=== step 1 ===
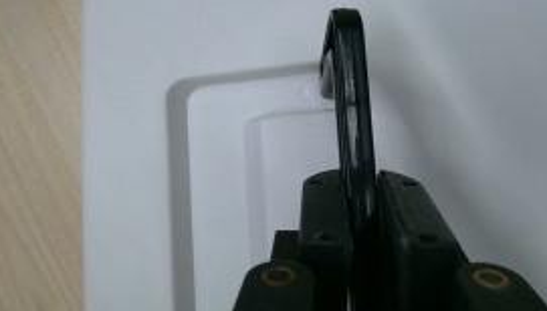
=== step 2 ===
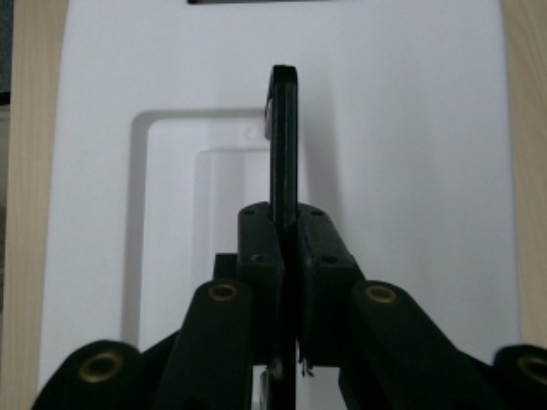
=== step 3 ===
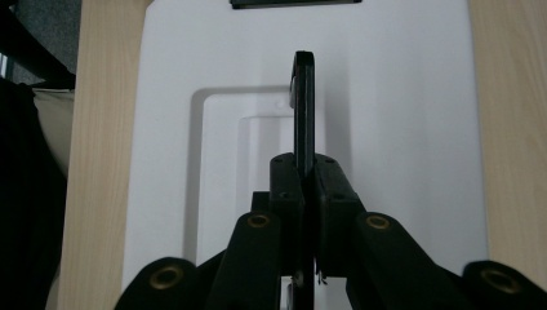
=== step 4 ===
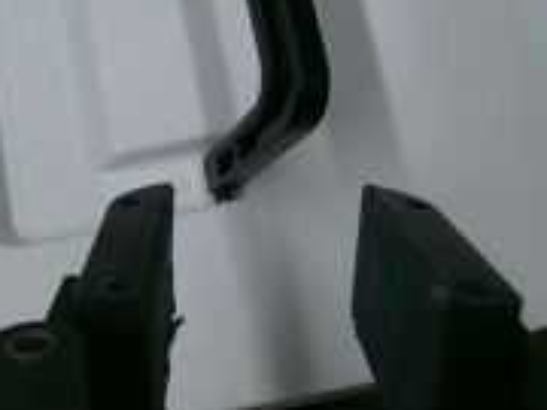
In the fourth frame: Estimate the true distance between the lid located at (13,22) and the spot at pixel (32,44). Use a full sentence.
As the crow flies, the lid located at (13,22) to the spot at pixel (32,44) is 0.3 inches.

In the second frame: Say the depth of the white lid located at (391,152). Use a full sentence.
The white lid located at (391,152) has a depth from the camera of 4.9 inches.

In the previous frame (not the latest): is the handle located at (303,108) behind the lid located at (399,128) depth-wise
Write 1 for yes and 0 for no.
0

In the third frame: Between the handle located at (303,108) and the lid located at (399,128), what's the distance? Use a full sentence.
The handle located at (303,108) and the lid located at (399,128) are 2.2 inches apart.

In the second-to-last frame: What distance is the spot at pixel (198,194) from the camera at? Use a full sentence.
The spot at pixel (198,194) lies at roughly 5.5 inches from the camera.

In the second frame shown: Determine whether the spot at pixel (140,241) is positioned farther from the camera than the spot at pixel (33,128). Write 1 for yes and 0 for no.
0

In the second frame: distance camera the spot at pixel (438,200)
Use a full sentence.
The depth at the spot at pixel (438,200) is 4.7 inches.

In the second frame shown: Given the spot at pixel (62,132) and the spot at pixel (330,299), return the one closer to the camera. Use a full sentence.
Of the spot at pixel (62,132) and the spot at pixel (330,299), the shallower in depth is the spot at pixel (330,299).

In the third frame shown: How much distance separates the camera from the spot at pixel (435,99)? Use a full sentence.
From the lens, the spot at pixel (435,99) is about 4.7 inches away.

